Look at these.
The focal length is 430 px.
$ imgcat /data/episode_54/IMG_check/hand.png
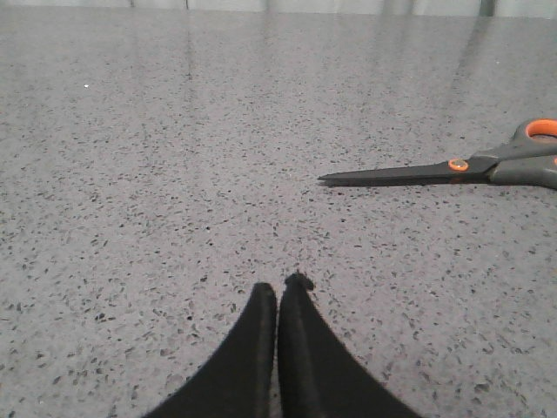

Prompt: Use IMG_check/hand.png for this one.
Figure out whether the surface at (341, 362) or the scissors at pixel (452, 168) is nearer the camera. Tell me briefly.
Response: Going with the surface at (341, 362).

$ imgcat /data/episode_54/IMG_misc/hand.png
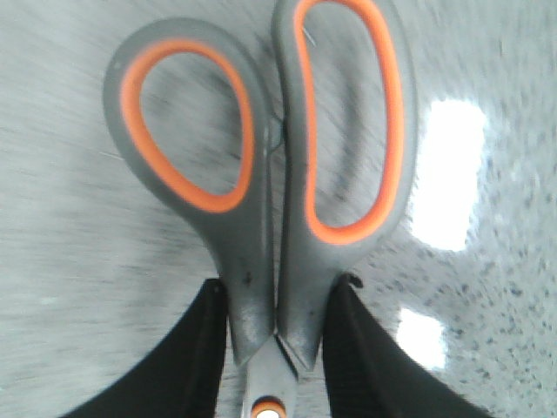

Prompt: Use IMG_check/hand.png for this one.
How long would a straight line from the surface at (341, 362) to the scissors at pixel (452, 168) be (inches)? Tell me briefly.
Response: roughly 7.6 inches

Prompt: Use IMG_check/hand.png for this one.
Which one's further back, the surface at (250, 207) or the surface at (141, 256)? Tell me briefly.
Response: The surface at (250, 207) is more distant.

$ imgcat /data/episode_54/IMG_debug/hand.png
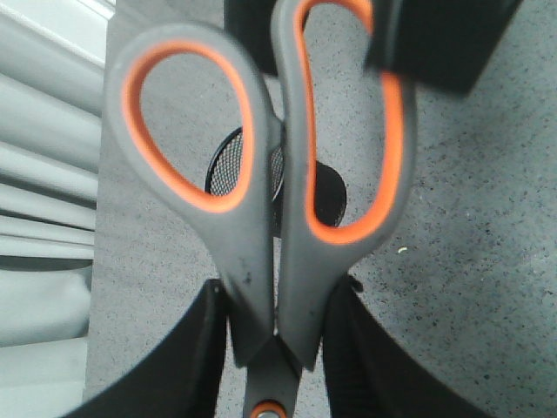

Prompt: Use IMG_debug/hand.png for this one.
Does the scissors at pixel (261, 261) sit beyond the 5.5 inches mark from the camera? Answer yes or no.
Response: No

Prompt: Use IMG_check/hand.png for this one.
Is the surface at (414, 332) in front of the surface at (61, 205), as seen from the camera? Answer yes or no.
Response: Yes

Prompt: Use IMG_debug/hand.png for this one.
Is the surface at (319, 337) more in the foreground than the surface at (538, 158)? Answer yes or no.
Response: Yes

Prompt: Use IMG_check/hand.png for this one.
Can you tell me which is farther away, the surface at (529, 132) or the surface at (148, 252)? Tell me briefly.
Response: My answer is the surface at (529, 132).

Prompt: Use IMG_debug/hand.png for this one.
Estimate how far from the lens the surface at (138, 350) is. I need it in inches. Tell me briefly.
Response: 19.8 inches or so.

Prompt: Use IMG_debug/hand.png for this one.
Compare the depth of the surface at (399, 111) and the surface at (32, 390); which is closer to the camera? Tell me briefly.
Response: The surface at (399, 111) is closest.

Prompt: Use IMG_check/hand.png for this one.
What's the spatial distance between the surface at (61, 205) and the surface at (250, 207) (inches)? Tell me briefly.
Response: Around 3.7 inches, point to point.

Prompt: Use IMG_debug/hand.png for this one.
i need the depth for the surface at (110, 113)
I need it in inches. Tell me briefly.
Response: It's 3.9 inches away.

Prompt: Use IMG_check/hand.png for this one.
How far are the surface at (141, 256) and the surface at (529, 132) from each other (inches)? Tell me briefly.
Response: Roughly 10.2 inches in a straight line.

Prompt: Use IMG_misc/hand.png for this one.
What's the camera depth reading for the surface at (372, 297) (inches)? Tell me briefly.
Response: Somewhere near 6.5 inches.

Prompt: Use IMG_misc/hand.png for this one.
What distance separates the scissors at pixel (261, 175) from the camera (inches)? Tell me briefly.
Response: The depth is 4.1 inches.

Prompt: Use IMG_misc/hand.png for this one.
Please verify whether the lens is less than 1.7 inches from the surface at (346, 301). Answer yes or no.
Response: No

